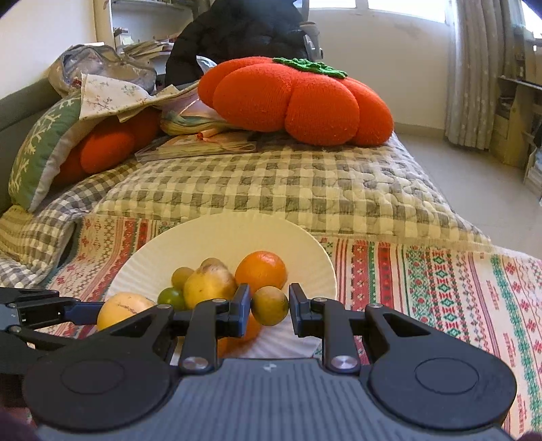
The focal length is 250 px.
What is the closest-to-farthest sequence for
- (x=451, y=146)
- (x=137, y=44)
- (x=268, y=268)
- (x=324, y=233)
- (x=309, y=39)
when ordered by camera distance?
(x=268, y=268), (x=324, y=233), (x=309, y=39), (x=137, y=44), (x=451, y=146)

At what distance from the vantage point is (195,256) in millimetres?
271

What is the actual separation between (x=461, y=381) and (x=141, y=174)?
17.87 inches

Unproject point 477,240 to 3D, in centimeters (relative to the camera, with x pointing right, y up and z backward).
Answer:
(26.6, -1.2, -24.0)

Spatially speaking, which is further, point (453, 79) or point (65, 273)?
point (453, 79)

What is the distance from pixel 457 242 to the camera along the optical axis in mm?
242

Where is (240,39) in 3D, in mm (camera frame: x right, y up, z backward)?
(-118, 802, -830)

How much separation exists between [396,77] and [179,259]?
214.8 cm

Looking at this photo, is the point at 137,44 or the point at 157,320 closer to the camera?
the point at 157,320

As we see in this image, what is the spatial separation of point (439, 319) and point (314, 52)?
3.488 ft

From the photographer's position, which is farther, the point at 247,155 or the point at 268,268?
the point at 247,155

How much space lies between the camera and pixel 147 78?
0.756m

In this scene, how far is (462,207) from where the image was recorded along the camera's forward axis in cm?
99.0

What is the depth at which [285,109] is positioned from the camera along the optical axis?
0.334m

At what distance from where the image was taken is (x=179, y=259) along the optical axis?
26.6 centimetres

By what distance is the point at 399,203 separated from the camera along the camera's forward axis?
0.872 feet

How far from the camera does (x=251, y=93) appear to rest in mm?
331

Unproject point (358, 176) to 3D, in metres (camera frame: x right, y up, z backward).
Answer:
(0.112, 0.067, -0.296)

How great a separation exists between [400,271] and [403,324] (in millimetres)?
192

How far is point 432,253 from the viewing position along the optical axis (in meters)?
0.247

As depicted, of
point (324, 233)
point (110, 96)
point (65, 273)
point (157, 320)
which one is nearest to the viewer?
point (157, 320)

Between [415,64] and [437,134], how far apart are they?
2.077 ft

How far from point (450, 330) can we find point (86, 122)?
0.688 metres
